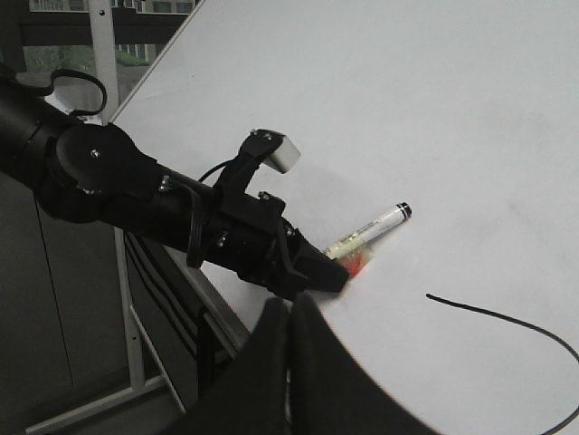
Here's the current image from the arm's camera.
1. depth from camera for the white marker at x=375, y=227
around 409 millimetres
2. Give the depth of pixel x=547, y=333 relative to the camera.
around 298 millimetres
3. depth of pixel x=358, y=327
around 380 millimetres
4. Could you figure out which of pixel x=558, y=415 and pixel x=155, y=130 is farther away?
pixel x=155, y=130
5. Work out which of pixel x=536, y=33 and pixel x=540, y=217 is closer to the camera.
pixel x=540, y=217
6. how far apart pixel x=358, y=327 and the white marker at x=375, y=227
around 91 millimetres
7. So how far away from us is pixel x=93, y=407 in this picture?
around 1212 millimetres
